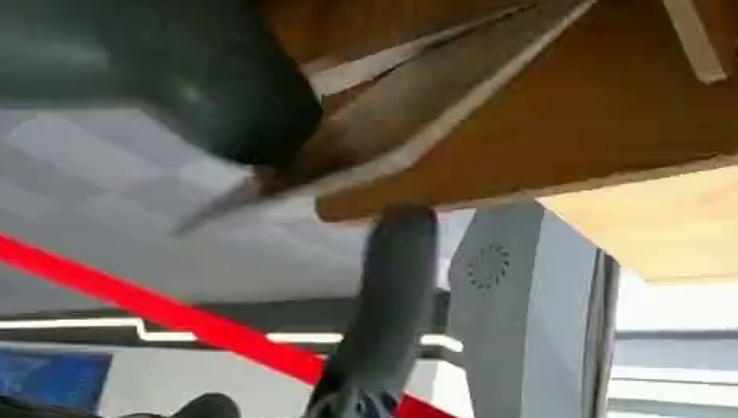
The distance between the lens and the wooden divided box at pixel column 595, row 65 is 5.5 inches.
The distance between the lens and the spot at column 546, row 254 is 52.9 inches.
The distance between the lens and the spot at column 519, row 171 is 5.6 inches.
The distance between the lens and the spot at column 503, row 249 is 54.0 inches.
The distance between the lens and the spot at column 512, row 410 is 47.0 inches.
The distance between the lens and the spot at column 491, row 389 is 49.0 inches.
